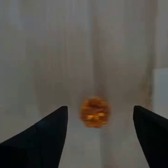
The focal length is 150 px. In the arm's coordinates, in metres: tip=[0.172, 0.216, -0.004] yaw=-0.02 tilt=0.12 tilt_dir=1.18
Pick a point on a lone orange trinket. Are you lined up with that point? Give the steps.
Lone orange trinket: at (94, 112)
Where the gripper would land: (100, 107)
Gap right in the image ≈ -0.004 m
Gap up in the image ≈ -0.003 m
Image right, in the arm's axes = (cos(yaw), sin(yaw)) = (cos(-0.02), sin(-0.02)) = (1.000, -0.020)
Image up, in the arm's axes = (-sin(yaw), cos(yaw)) = (0.020, 1.000)
Move = gap right × image right + gap up × image up = -0.004 × (1.000, -0.020) + (-0.003) × (0.020, 1.000) = (-0.004, -0.003) m
Goal = tip + move = (0.172, 0.216) + (-0.004, -0.003) = (0.168, 0.213) m
Length of the move = √((-0.004)² + (-0.003)²) = 0.005 m
Lined up (within 0.02 m)? 0.005 < 0.02, so yes
